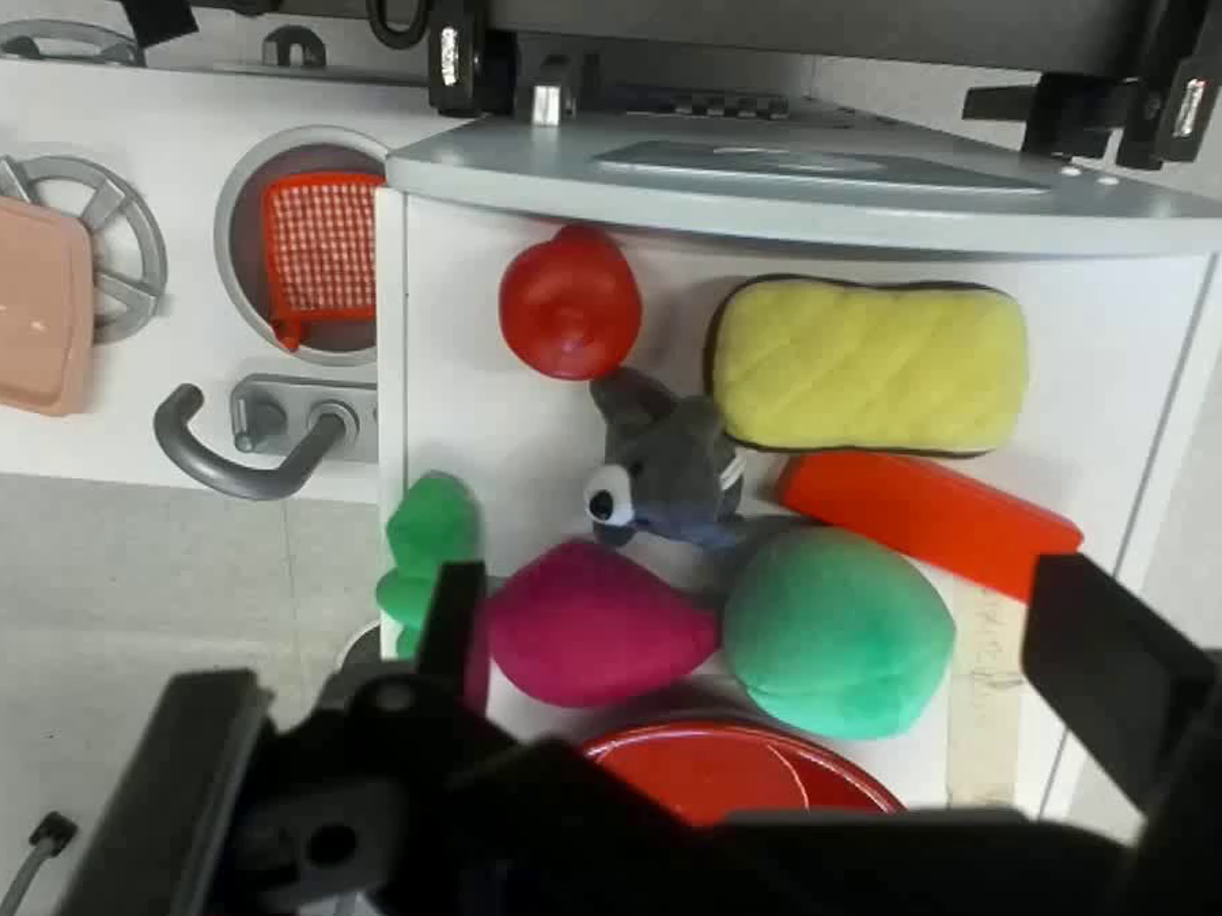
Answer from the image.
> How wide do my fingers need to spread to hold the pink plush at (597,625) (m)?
Something like 0.062 m.
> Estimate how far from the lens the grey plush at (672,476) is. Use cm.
It's roughly 27.8 cm from the lens.
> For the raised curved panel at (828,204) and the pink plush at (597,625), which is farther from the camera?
Farther: the pink plush
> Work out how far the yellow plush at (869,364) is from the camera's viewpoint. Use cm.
About 26.4 cm.
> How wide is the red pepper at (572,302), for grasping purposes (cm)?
Best guess: 3.9 cm.
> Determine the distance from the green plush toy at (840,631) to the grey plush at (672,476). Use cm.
Somewhere around 6.6 cm.
